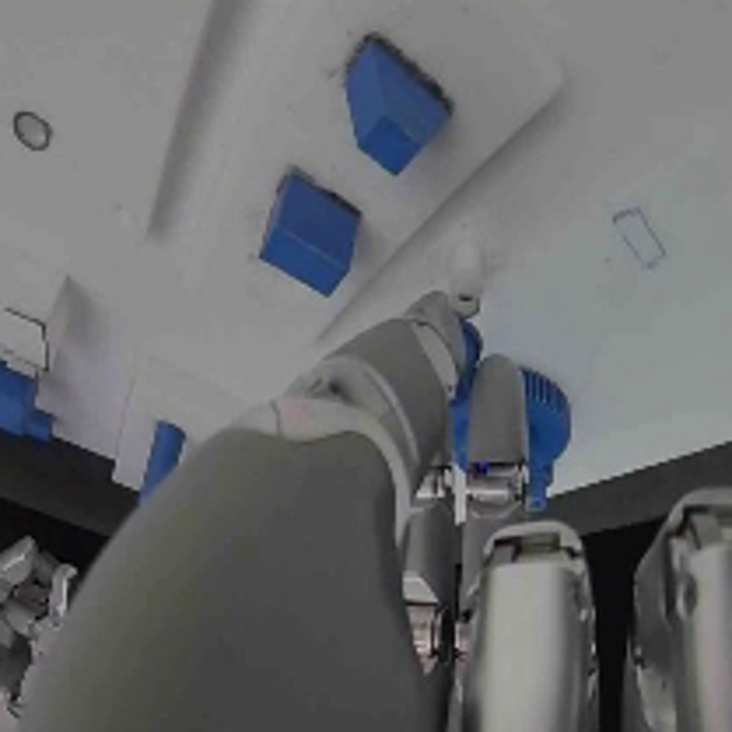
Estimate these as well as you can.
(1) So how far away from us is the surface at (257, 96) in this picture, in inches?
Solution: 4.3 inches
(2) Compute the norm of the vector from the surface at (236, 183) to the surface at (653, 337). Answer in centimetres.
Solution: 13.6 centimetres
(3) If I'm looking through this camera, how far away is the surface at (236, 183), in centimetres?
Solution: 12.7 centimetres
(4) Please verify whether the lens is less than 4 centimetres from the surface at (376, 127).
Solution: nope
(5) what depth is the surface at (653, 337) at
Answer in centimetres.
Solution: 14.7 centimetres
